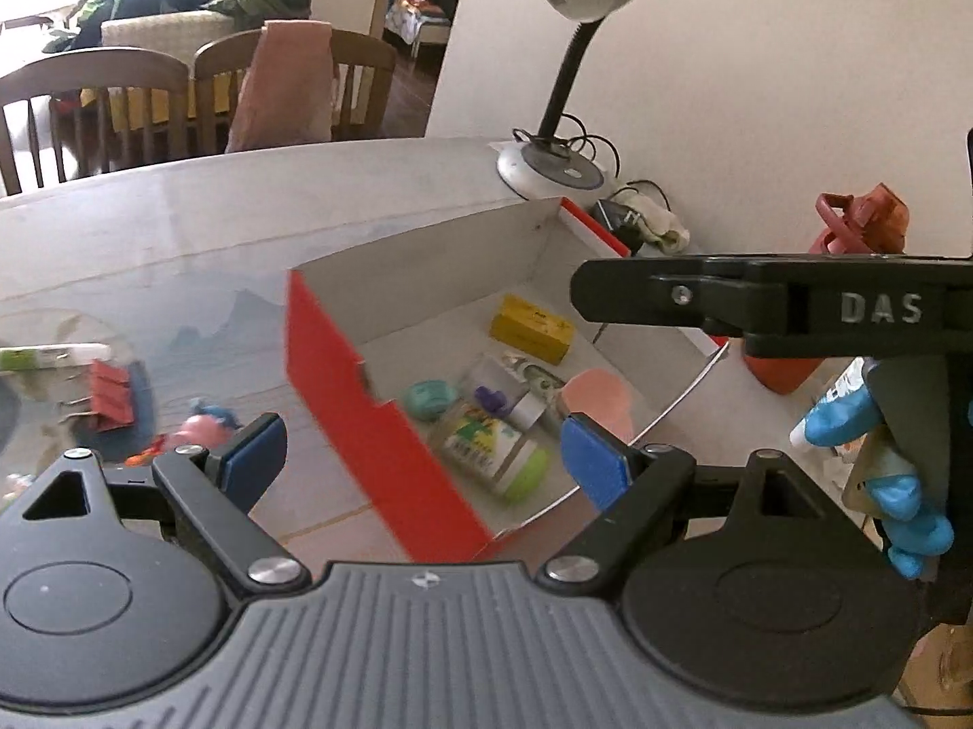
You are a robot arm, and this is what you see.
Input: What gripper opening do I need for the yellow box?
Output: 4.1 centimeters.
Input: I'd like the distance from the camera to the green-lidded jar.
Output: 31.7 centimeters.
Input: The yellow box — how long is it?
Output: 6.9 centimeters.
